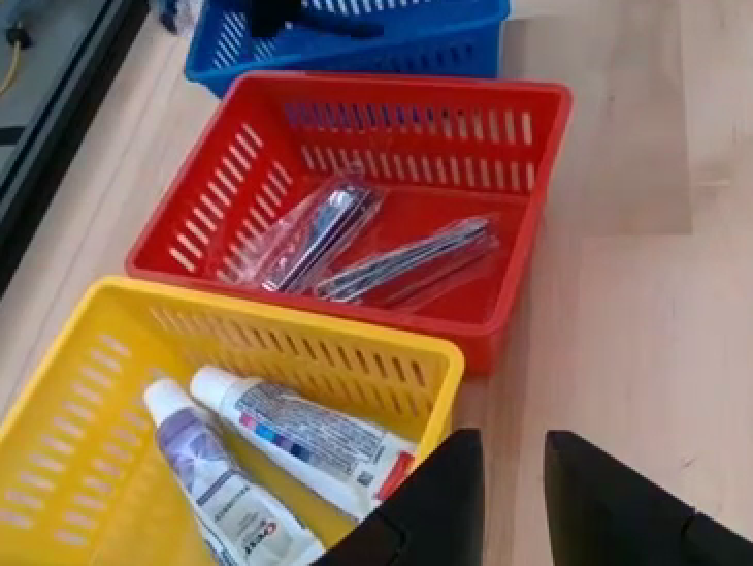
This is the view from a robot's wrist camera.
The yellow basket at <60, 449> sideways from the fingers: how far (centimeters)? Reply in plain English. Relative to the jaws, the side-to-side position of the yellow basket at <60, 449> is 16 centimeters left.
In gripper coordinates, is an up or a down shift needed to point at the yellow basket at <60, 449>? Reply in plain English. To aim directly at the yellow basket at <60, 449>, the end effector must shift, in its own frame, down.
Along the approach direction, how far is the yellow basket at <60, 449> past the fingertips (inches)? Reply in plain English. Projected onto the approach axis, the distance from the fingertips to the yellow basket at <60, 449> comes to 5 inches.
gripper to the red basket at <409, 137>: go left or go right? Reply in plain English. Aligning the TCP with the red basket at <409, 137> requires a shift to the left.
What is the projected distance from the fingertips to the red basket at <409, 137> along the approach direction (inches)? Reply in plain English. Moving straight along its axis, the tool tip reaches the level of the red basket at <409, 137> after 8 inches.
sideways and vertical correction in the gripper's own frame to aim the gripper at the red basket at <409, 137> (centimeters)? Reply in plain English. To line the gripper up with the red basket at <409, 137> in its own frame, it should move 3 centimeters left and 4 centimeters up.
